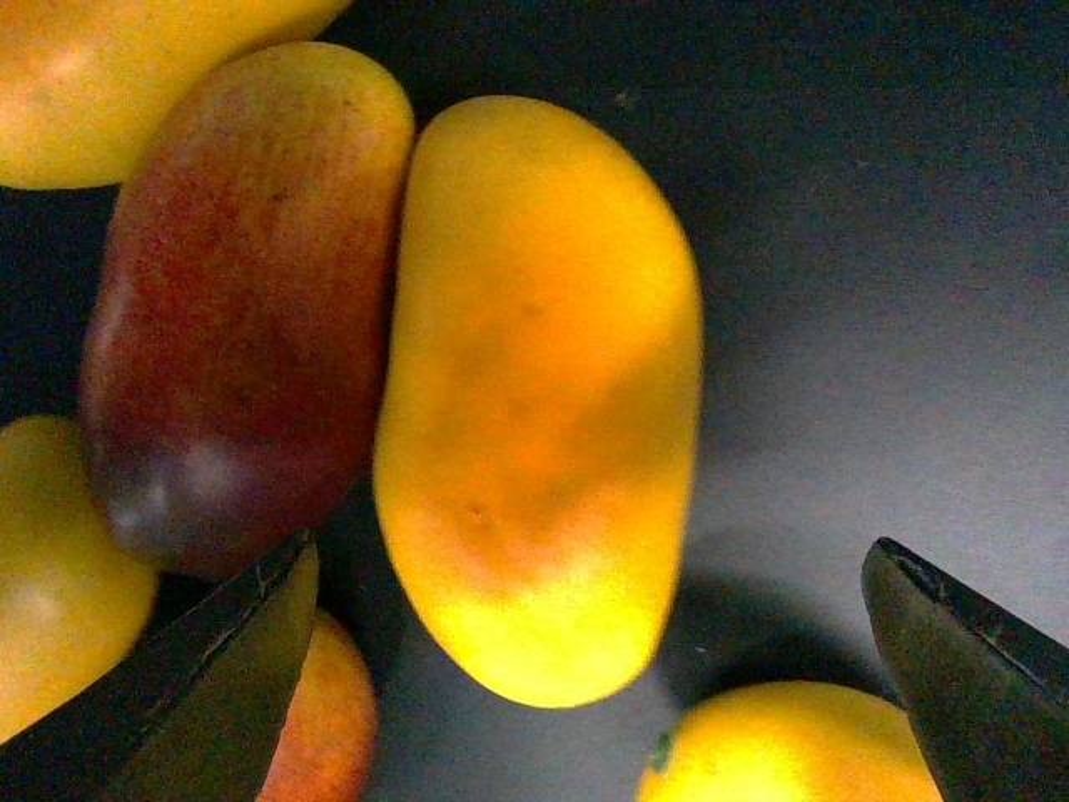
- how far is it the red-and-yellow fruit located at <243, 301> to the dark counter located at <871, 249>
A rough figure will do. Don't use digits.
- One hundred thirty-one millimetres
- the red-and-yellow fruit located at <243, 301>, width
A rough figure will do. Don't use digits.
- Fifty-six millimetres
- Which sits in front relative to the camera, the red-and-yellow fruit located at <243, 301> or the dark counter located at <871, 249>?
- The red-and-yellow fruit
